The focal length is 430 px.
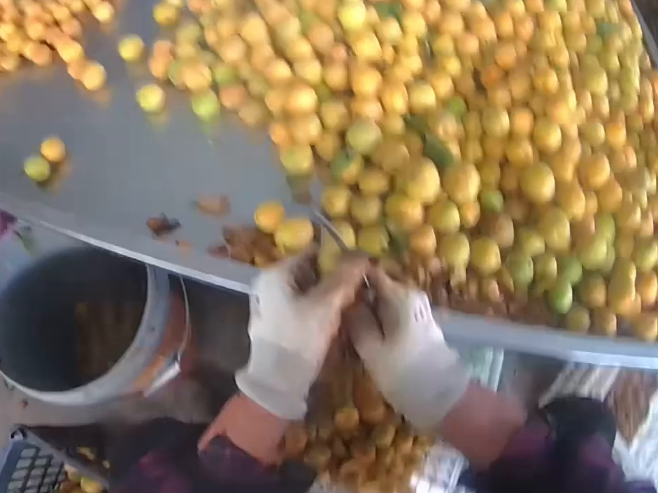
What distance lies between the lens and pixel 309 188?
0.557 meters

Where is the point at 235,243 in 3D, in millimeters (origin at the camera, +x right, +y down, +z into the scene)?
(-113, -3, 514)

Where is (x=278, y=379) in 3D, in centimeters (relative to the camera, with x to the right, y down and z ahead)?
(-3.1, 9.4, 29.1)

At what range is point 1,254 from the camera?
53.6 centimetres

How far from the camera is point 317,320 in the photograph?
291 millimetres

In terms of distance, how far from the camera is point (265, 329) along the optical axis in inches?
12.13

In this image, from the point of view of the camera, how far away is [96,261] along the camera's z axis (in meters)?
0.742

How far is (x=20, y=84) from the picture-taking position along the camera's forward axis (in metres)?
0.650

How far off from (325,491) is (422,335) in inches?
16.87

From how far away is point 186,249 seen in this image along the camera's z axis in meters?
0.507

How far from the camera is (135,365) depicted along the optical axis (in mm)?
516

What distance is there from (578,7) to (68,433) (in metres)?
1.122

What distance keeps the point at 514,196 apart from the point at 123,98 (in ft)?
2.137

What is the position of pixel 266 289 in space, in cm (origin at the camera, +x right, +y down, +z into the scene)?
(-4.5, 3.2, 31.6)

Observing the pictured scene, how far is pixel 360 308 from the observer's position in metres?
0.336
